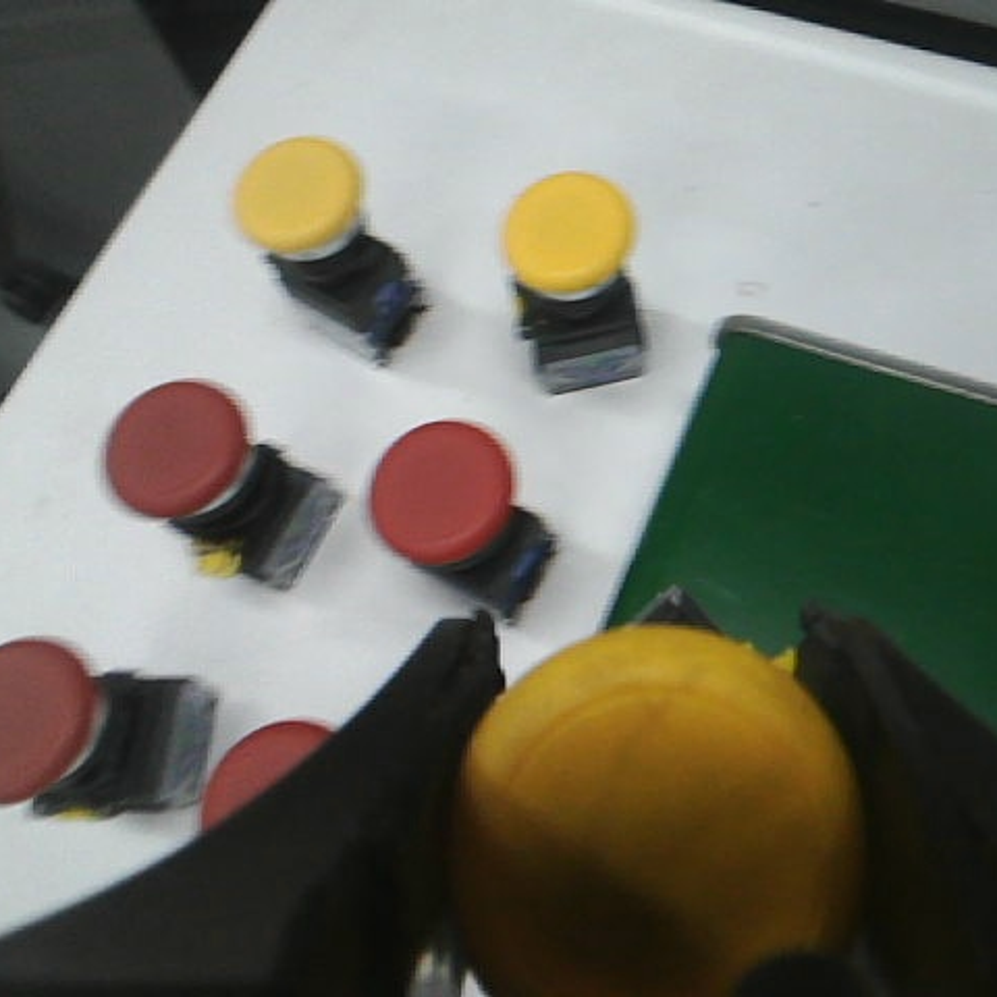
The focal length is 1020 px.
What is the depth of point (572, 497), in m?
0.333
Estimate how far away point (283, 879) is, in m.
0.068
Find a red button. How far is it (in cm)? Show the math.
Location: (177, 447)
Edge pixels: (110, 482), (242, 416)
Size in the image = √((242 − 110)² + (482 − 416)²) = 148 px
Physical size ≈ 3.6 cm
Depth = focal length × physical size ÷ size in the image = 1020 × 3.6 ÷ 148 = 24.8 cm
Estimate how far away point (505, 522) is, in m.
0.259
